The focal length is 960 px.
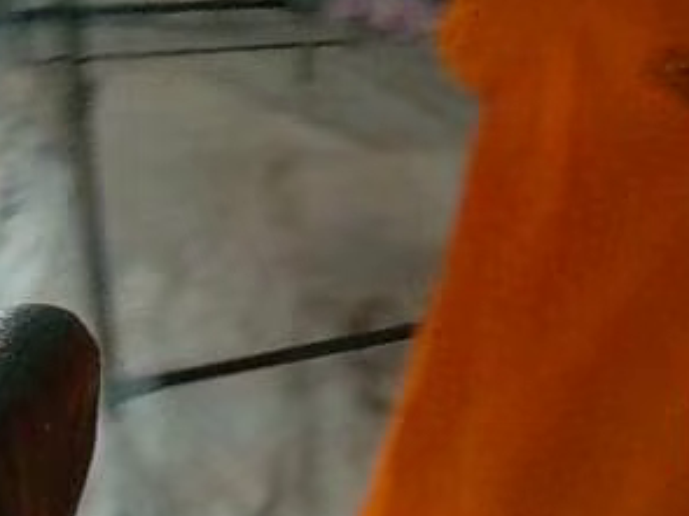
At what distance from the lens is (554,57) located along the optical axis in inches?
20.76

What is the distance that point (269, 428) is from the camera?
3.337ft

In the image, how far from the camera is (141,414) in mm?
1000

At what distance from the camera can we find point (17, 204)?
47.58 inches

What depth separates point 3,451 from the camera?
73mm

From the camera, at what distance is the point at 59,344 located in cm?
9.1

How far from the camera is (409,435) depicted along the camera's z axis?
2.376ft

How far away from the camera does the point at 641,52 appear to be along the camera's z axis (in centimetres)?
50.3
